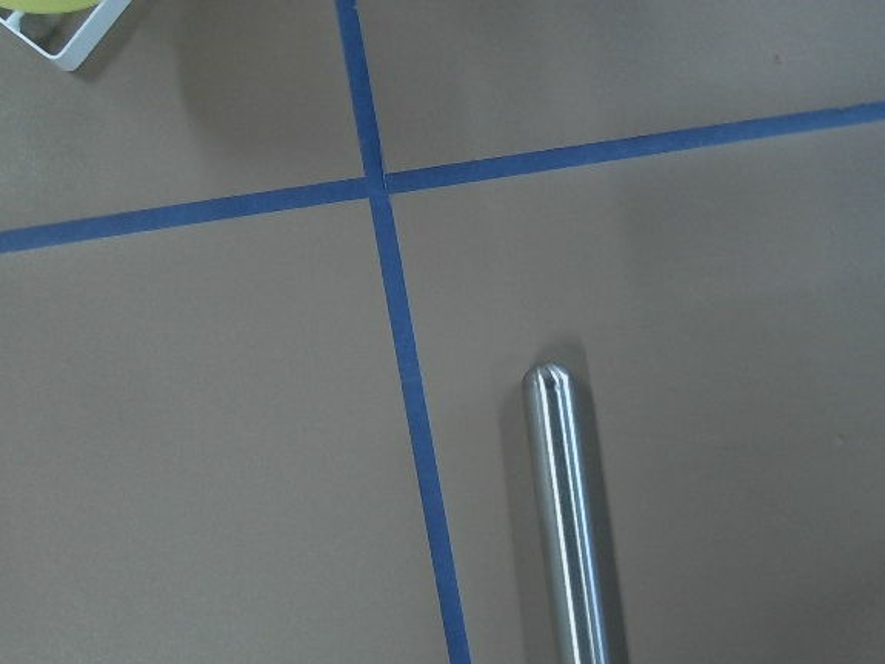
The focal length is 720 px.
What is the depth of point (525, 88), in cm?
34.4
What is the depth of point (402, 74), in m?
0.338
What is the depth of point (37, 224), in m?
0.325
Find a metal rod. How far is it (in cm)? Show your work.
Pixel: (548, 392)
Edge pixels: (545, 555), (592, 549)
Size in pixels = √((592 − 545)² + (555 − 549)²) = 47 px
Real size ≈ 2.2 cm
Depth = focal length × real size / size in pixels = 720 × 2.2 / 47 = 33.7 cm
